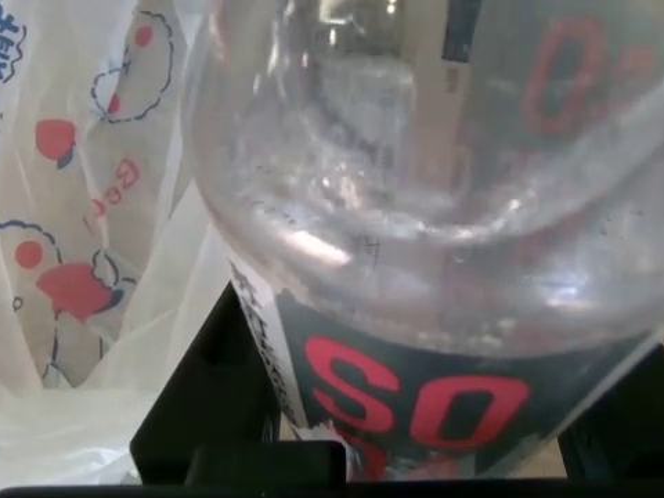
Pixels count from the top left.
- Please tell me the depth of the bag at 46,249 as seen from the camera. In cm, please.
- approximately 30.1 centimeters
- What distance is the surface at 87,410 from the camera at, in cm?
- approximately 24.4 centimeters
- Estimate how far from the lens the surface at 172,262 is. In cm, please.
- approximately 28.3 centimeters
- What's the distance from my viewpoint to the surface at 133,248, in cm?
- approximately 29.6 centimeters
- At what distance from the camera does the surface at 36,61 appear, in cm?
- approximately 26.7 centimeters
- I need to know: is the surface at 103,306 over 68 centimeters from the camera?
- no
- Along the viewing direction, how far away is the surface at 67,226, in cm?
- approximately 30.1 centimeters
